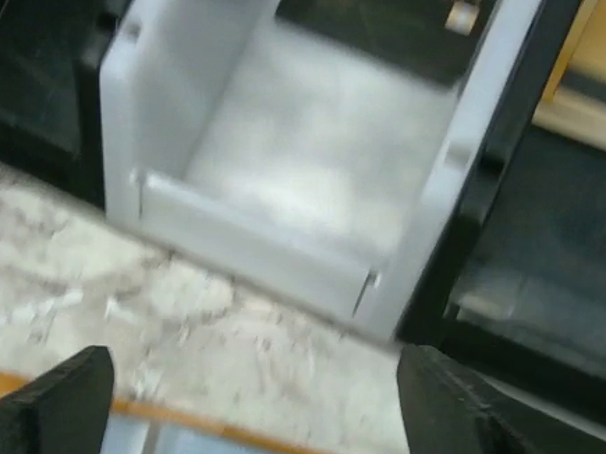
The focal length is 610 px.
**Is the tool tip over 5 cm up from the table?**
Yes.

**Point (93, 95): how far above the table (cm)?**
6.9 cm.

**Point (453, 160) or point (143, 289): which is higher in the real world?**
Point (453, 160).

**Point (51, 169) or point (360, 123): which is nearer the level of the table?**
Point (360, 123).

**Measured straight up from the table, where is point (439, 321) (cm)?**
4.3 cm.

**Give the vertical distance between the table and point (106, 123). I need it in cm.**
6.4 cm.

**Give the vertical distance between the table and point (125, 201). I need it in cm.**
3.8 cm.

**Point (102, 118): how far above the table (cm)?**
6.4 cm.

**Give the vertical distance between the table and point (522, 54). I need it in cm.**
7.8 cm.

